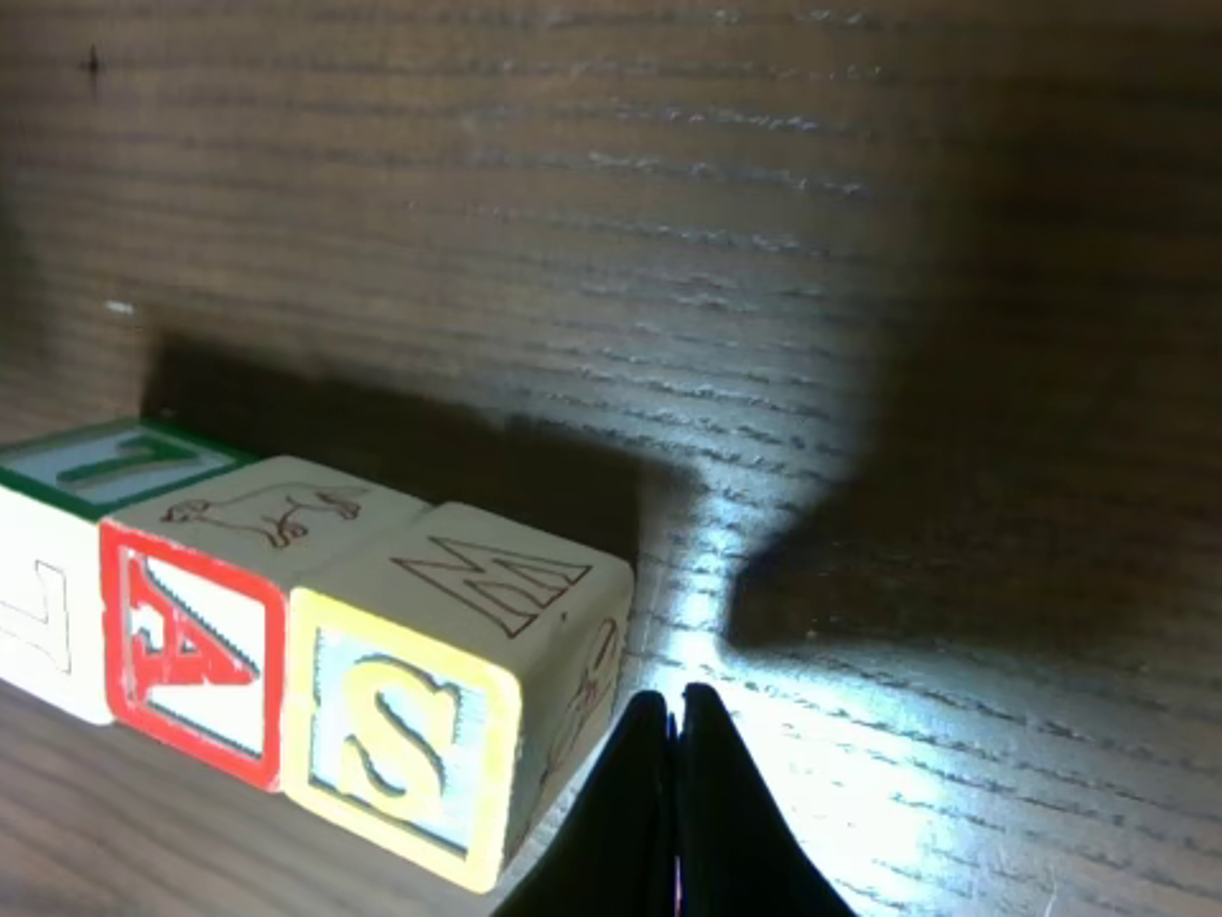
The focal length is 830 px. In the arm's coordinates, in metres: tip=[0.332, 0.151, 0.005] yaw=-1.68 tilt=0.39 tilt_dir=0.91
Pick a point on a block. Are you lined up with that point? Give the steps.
Block: at (459, 625)
Spot straight below the gripper: (700, 689)
Error right in the image ≈ -0.019 m
Error up in the image ≈ 0.018 m
Image right, in the arm's axes = (cos(yaw), sin(yaw)) = (cos(-1.68), sin(-1.68)) = (-0.109, -0.994)
Image up, in the arm's axes = (-sin(yaw), cos(yaw)) = (0.994, -0.109)
Move = error right × image right + error up × image up = -0.019 × (-0.109, -0.994) + 0.018 × (0.994, -0.109) = (0.020, 0.017) m
Target = tip + move = (0.332, 0.151) + (0.020, 0.017) = (0.352, 0.168) m
Distance to move = √(0.020² + 0.017²) = 0.026 m
Lined up (within 0.02 m)? 0.026 ≥ 0.02, so no
